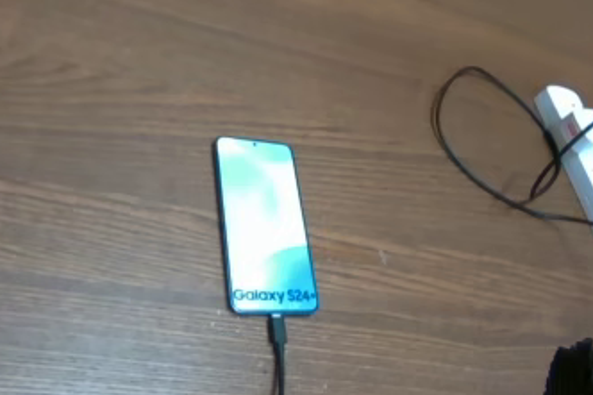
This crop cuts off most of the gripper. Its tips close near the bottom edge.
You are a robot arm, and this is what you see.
Q1. Which way is the phone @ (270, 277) from the fingertips, left or right, and how far, in inches?
A1. right by 0.8 inches

Q2. How much reach is still needed along the approach axis to get level with the phone, in inches?
A2. 12.0 inches

